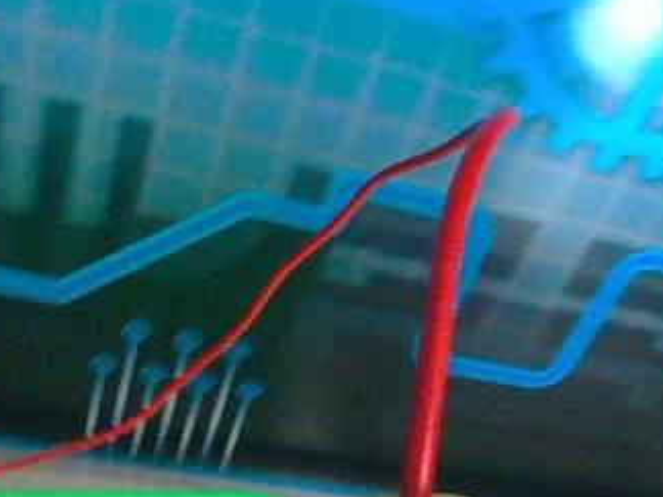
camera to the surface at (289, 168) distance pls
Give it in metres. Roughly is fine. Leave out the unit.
0.51
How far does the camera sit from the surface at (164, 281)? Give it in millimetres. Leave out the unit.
560
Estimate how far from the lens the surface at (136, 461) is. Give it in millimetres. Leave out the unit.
661
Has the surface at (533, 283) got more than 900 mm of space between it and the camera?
No
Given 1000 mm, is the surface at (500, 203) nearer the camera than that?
Yes
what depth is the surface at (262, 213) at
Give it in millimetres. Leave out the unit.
529
